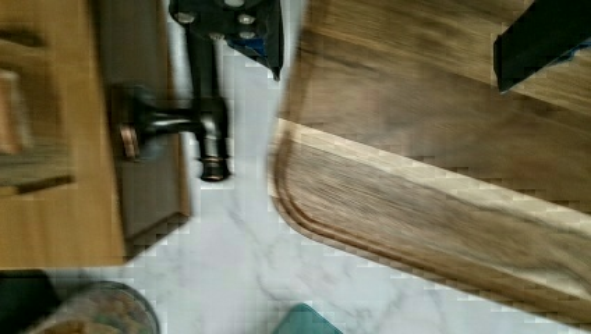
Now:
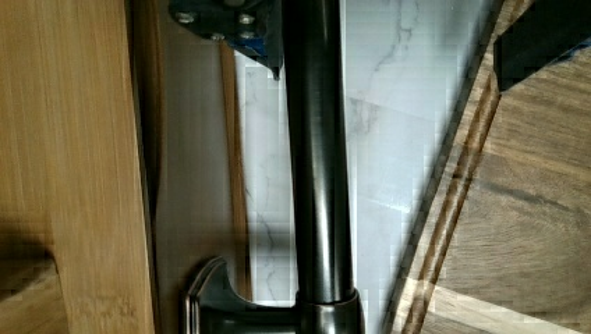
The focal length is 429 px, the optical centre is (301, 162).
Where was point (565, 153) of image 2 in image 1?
[372, 34]
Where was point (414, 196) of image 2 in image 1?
[285, 70]
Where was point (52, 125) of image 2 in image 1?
out of view
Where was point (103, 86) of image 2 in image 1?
out of view
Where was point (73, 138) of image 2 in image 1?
out of view
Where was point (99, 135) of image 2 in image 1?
out of view
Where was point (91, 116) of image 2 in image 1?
out of view
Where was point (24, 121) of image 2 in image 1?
out of view
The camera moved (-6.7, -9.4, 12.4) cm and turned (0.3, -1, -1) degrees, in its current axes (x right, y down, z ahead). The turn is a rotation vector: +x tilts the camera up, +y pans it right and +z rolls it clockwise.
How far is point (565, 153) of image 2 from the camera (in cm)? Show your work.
Same point in image 1: (372, 34)
Lens distortion: small
With the camera's turn undone = (372, 34) rotated by (-0.3, 1, 1) degrees = (382, 37)
Parallax in x = 382 - 565 = -183 px
Pixels from centre = 382 - 301 = 81 px
Depth = (focal length × move right - pixels from centre × move ahead) / parallax = (429 × (-6.7) - 81 × 12.4) / (-183) = (-2874.3 - 1004.4) / (-183) = -3878.7 / (-183) = 21.2 cm
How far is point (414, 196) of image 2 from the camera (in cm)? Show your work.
Same point in image 1: (285, 70)
Lens distortion: small
With the camera's turn undone = (285, 70) rotated by (-0.3, 1, 1) degrees = (294, 72)
Parallax in y = 72 - 196 = -124 px
Pixels from centre = 72 - 162 = -90 px
Depth = (focal length × move down - pixels from centre × move ahead) / parallax = (429 × (-9.4) - (-90) × 12.4) / (-124) = (-4032.6 - (-1116)) / (-124) = -2916.6 / (-124) = 23.5 cm
